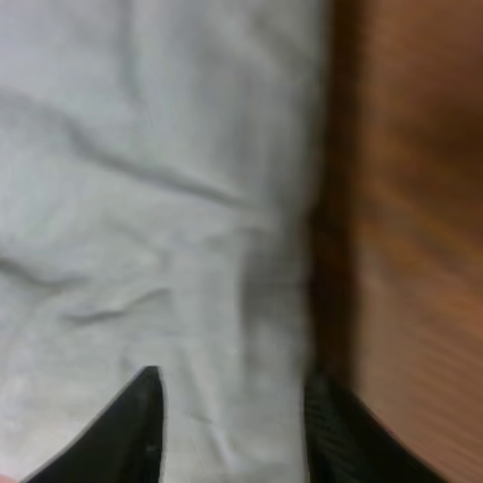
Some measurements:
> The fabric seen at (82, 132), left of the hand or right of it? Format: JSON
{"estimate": "left"}
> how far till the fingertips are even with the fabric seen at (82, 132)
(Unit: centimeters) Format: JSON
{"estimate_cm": 12.6}
